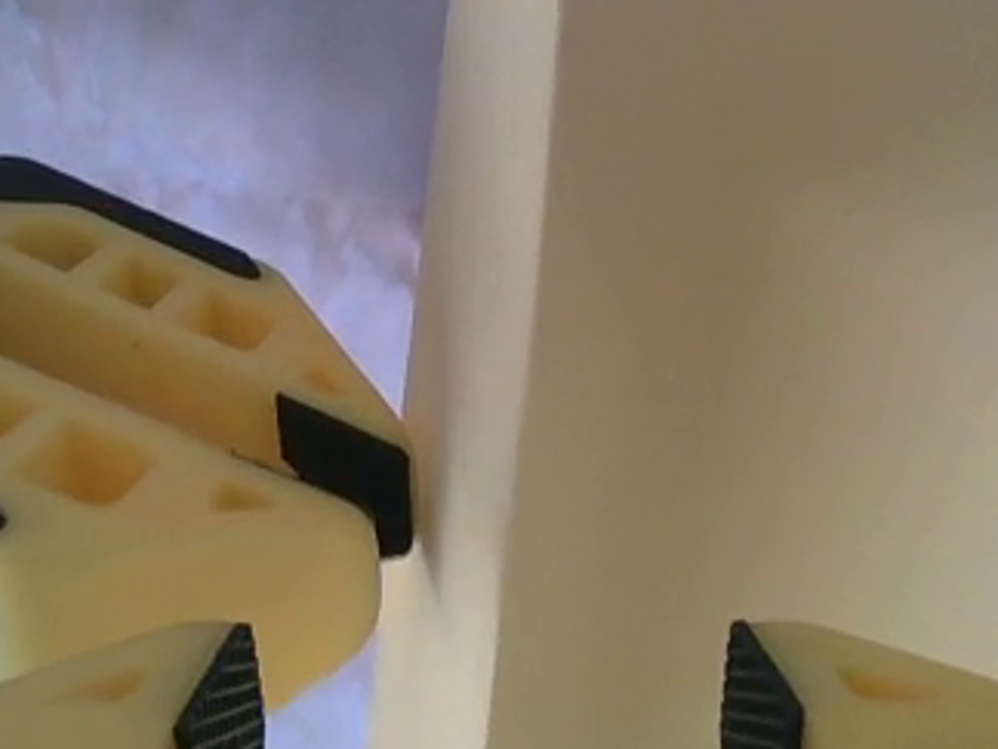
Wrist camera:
<question>What planar nudge makes the fingers point straight at the yellow paper sheet at pixel <928, 164>? In millimetres, please. Number only. Positive means right and up.</question>
<answer>(55, 13)</answer>
<question>How far is the yellow paper sheet at pixel <928, 164> beyond where the jaws currently end, along the gripper axis? In millimetres, please. Number only.</question>
<answer>72</answer>
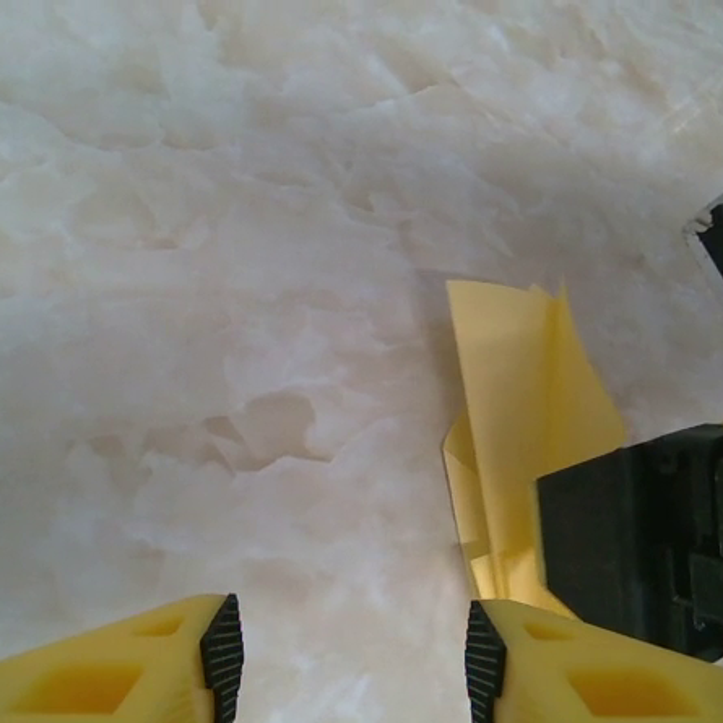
<question>How far is the yellow paper sheet at pixel <540, 415> beyond where the jaws currently end, along the gripper axis? In millimetres, please. Number only.</question>
<answer>170</answer>
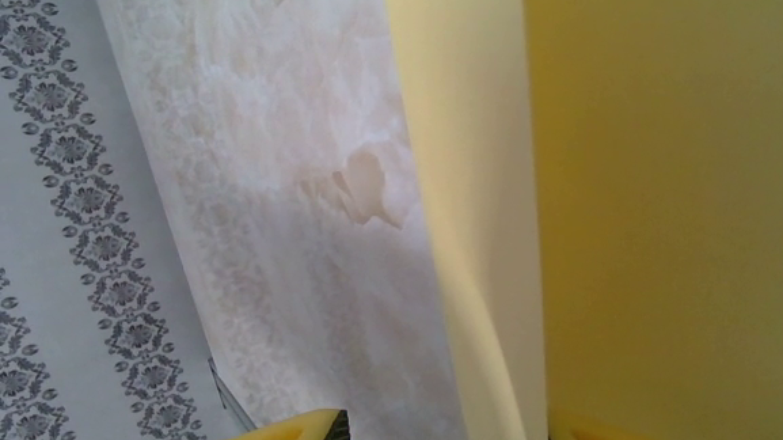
<question>How far is the yellow paper sheet at pixel <668, 8> beyond where the jaws currently end, along the gripper axis? In millimetres, please. Number only.</question>
<answer>20</answer>
